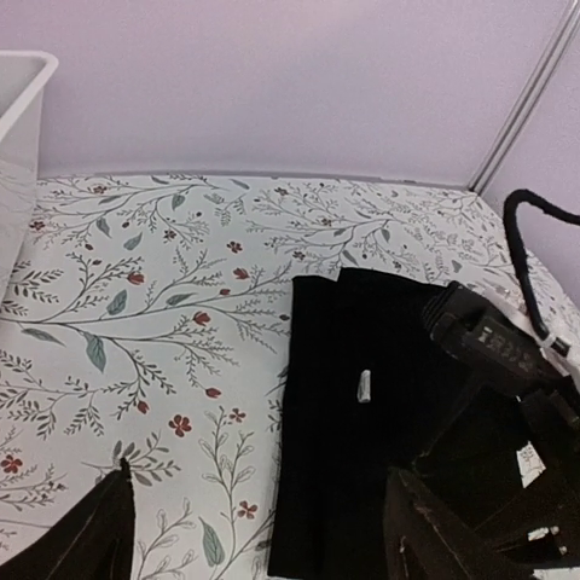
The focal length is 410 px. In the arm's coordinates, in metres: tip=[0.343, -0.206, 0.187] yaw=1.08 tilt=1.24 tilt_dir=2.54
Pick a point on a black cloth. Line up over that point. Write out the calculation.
Black cloth: at (354, 323)
Where the gripper would land: (176, 559)
Error right in the picture ≈ 0.148 m
Error up in the picture ≈ 0.222 m
Picture right, in the arm's axes = (cos(yaw), sin(yaw)) = (cos(1.08), sin(1.08)) = (0.471, 0.882)
Picture up, in the arm's axes = (-sin(yaw), cos(yaw)) = (-0.882, 0.471)
Move = error right × picture right + error up × picture up = 0.148 × (0.471, 0.882) + 0.222 × (-0.882, 0.471) = (-0.126, 0.235) m
Goal = tip + move = (0.343, -0.206) + (-0.126, 0.235) = (0.217, 0.029) m
Distance to move = √((-0.126)² + 0.235²) = 0.267 m
Lined up before the move (within 0.02 m)? 0.267 ≥ 0.02, so no
